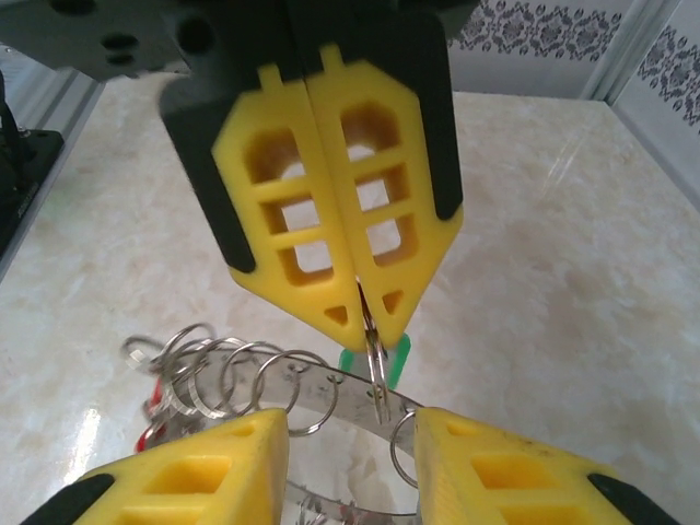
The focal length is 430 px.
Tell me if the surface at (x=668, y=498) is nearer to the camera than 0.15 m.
No.
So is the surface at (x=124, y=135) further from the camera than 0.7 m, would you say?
No.
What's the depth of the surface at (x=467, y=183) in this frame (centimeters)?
It's roughly 48.4 cm from the lens.
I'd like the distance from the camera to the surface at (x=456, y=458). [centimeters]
The camera is 6.8 cm from the surface at (x=456, y=458).
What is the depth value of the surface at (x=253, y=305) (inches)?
About 13.8 in.
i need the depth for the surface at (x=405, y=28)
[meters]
Depth: 0.074 m.
